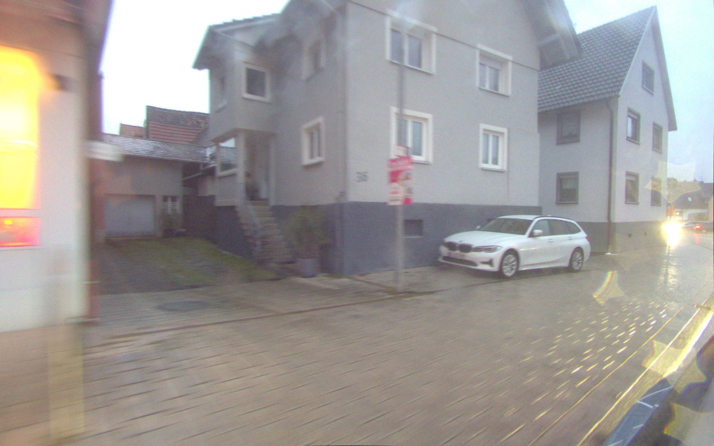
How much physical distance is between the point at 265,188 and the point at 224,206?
1.71 metres

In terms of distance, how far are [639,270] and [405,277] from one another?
754 cm

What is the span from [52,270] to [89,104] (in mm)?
1979

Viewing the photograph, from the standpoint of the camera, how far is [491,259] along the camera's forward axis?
27.0ft

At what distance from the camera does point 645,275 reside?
31.0 feet

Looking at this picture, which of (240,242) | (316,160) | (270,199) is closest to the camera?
(316,160)

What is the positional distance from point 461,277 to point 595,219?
11.9 m

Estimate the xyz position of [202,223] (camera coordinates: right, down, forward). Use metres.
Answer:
(-7.12, 0.21, 17.55)

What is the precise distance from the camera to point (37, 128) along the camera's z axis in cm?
403

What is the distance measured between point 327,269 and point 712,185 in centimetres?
10237

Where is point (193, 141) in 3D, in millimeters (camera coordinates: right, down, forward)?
(-11409, -5354, 26551)

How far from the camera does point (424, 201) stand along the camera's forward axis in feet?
32.1

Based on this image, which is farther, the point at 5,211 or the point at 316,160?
the point at 316,160

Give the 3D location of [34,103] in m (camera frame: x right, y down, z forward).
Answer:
(-3.42, -1.20, 3.98)

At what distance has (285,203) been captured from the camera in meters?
12.3

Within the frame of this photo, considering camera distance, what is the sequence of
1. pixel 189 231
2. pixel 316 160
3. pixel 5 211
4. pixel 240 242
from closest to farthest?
1. pixel 5 211
2. pixel 316 160
3. pixel 240 242
4. pixel 189 231

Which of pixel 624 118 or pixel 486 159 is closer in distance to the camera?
pixel 486 159

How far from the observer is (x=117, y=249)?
44.5ft

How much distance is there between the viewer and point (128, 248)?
1454cm

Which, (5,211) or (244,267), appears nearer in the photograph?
(5,211)

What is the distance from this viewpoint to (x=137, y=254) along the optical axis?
13.0 m

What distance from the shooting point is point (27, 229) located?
4015 mm

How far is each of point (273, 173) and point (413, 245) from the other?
594 cm
